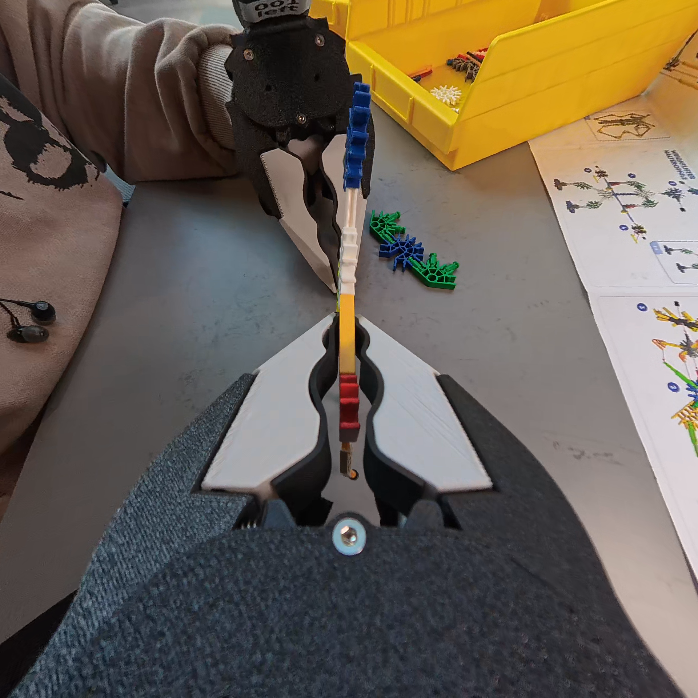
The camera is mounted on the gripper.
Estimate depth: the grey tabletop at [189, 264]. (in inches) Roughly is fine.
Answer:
10 inches
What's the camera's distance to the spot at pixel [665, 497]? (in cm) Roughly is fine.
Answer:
16 centimetres
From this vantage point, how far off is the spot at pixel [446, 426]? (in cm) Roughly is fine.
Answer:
8 centimetres
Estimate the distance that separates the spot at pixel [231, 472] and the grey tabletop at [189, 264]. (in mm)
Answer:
250 millimetres
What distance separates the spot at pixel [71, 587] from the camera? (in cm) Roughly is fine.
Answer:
16 centimetres
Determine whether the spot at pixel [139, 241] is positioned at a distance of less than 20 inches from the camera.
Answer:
yes
